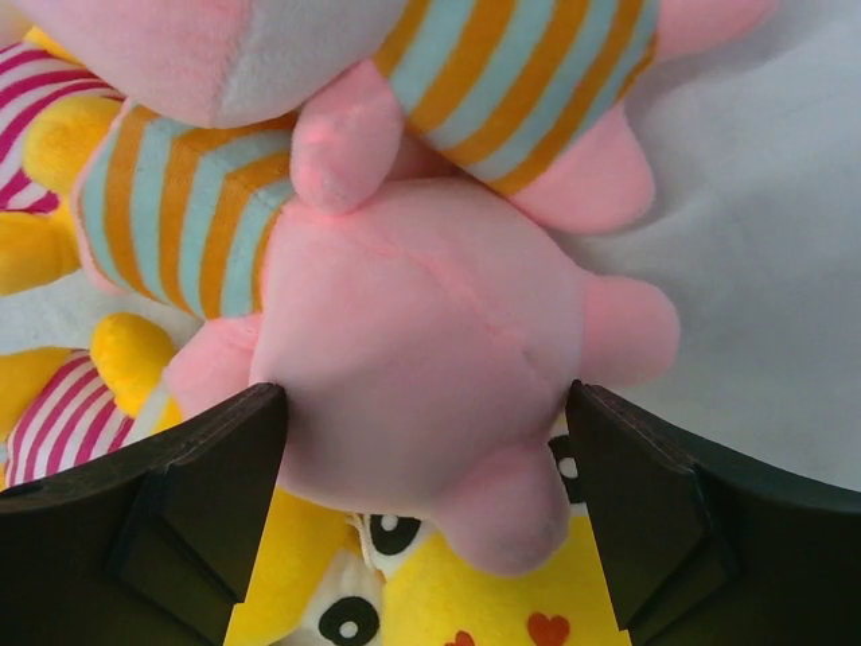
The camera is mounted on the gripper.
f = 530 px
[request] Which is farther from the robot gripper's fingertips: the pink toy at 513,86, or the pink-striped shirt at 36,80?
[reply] the pink-striped shirt
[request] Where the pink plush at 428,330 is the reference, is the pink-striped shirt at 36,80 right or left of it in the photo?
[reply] left
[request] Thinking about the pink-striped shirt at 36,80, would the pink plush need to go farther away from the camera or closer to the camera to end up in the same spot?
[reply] farther
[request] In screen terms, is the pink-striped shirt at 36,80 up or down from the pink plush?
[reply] up
